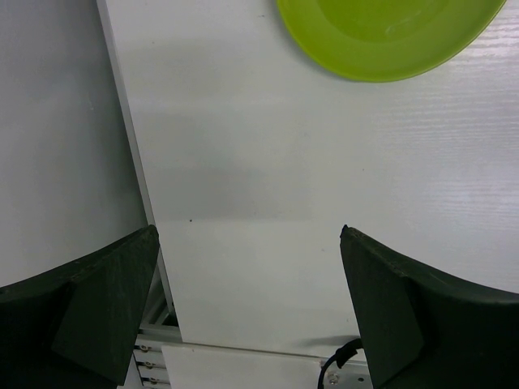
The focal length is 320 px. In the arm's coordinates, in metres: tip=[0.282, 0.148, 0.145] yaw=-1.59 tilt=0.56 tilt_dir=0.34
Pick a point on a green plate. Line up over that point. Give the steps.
Green plate: at (377, 40)
Spot straight below the gripper: (288, 163)
Error right in the picture ≈ 0.063 m
Error up in the picture ≈ 0.093 m
Picture right, in the arm's axes = (cos(yaw), sin(yaw)) = (cos(-1.59), sin(-1.59)) = (-0.019, -1.000)
Picture up, in the arm's axes = (-sin(yaw), cos(yaw)) = (1.000, -0.019)
Move = error right × picture right + error up × picture up = 0.063 × (-0.019, -1.000) + 0.093 × (1.000, -0.019) = (0.092, -0.065) m
Goal = tip + move = (0.282, 0.148) + (0.092, -0.065) = (0.374, 0.083) m
Length of the move = √(0.092² + (-0.065)²) = 0.113 m
Lined up before the move (within 0.02 m)? 0.113 ≥ 0.02, so no
